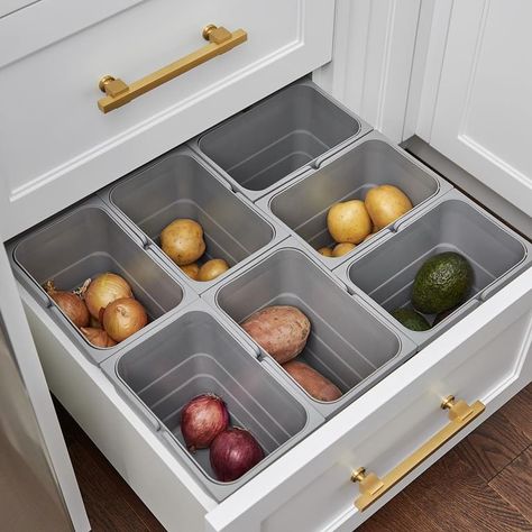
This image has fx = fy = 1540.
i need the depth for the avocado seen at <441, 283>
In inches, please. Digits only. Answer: 89.4
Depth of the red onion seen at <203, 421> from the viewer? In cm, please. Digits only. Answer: 218.5
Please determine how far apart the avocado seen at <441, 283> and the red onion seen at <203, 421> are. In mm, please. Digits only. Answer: 406
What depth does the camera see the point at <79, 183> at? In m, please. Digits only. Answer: 2.187
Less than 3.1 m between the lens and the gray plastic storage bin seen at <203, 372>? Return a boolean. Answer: True
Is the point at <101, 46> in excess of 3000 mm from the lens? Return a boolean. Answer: False
